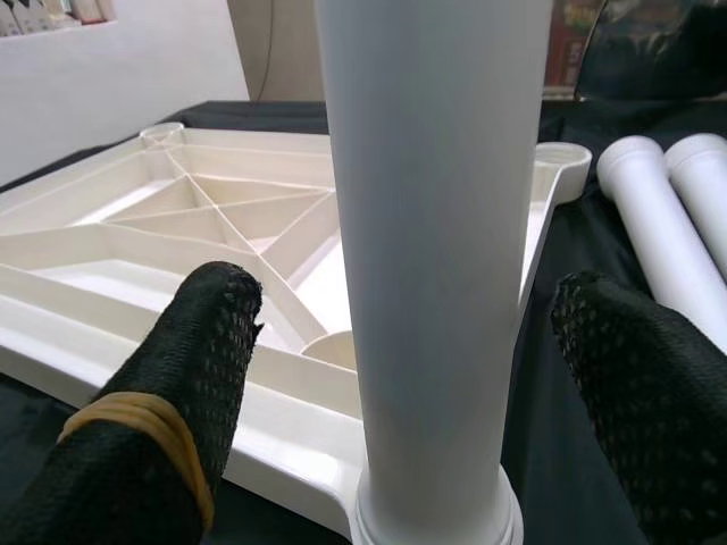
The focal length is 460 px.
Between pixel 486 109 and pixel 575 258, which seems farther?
pixel 575 258

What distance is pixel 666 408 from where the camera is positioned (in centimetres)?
6.6

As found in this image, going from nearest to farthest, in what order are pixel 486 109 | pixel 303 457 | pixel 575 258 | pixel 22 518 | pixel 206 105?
pixel 22 518
pixel 486 109
pixel 303 457
pixel 575 258
pixel 206 105

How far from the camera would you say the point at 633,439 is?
0.072 m

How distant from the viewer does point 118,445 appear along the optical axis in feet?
0.177

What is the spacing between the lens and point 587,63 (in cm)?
67.7

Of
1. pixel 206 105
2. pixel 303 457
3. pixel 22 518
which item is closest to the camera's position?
pixel 22 518

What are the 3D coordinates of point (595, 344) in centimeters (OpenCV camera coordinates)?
(4.1, 1.4, 8.3)

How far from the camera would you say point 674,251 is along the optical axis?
0.299 metres

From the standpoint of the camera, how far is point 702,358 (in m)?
0.065

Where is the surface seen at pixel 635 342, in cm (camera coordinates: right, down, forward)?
(4.2, 1.2, 7.4)

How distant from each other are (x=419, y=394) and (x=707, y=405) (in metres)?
0.051

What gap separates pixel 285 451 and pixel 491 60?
0.152 metres

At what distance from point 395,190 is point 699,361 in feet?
0.165

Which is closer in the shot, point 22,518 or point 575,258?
point 22,518

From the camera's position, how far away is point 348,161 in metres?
0.081

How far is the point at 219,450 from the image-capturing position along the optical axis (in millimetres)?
68

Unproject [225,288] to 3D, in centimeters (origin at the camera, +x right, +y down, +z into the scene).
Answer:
(-2.6, 0.4, 8.5)

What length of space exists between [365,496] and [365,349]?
56 millimetres

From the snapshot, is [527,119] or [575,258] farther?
[575,258]

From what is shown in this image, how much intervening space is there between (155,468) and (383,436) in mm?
63

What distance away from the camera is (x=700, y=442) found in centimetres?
6.0

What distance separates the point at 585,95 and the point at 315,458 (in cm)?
69.8
